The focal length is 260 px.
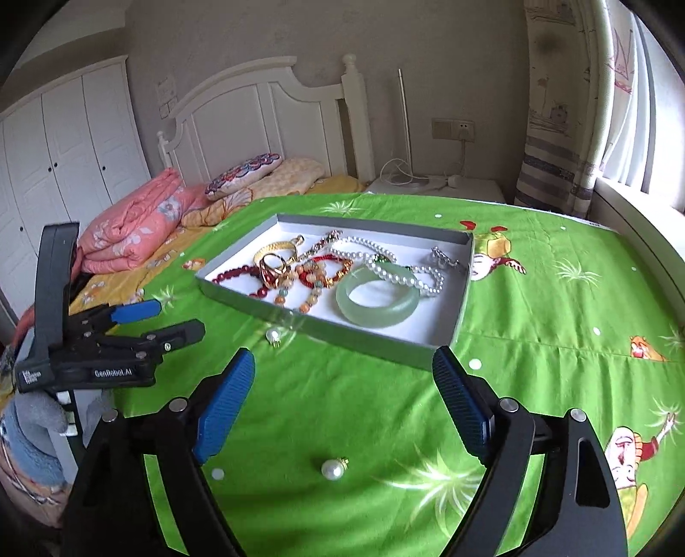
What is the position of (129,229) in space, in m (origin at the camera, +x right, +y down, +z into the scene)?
(-0.886, -0.222, 0.799)

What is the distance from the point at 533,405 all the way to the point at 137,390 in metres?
0.36

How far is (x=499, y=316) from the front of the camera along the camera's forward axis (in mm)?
211

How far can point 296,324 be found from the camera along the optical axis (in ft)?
0.74

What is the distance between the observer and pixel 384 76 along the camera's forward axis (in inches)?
31.96

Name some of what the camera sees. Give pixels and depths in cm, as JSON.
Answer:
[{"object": "nightstand", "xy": [436, 184], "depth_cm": 89.2}, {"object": "folded pink quilt", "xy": [137, 223], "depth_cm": 83.2}]

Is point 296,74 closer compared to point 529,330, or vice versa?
point 529,330

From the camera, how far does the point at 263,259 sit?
1.053 ft

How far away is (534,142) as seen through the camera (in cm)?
54.1

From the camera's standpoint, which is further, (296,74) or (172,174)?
(172,174)

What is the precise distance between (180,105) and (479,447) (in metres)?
1.92

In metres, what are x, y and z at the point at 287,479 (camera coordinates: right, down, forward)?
(-0.037, 0.127, 0.133)

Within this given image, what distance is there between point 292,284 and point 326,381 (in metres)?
0.12

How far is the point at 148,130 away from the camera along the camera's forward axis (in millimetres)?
1412

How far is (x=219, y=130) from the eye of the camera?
3.908 feet

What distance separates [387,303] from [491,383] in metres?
0.12

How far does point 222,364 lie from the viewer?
21.7 centimetres
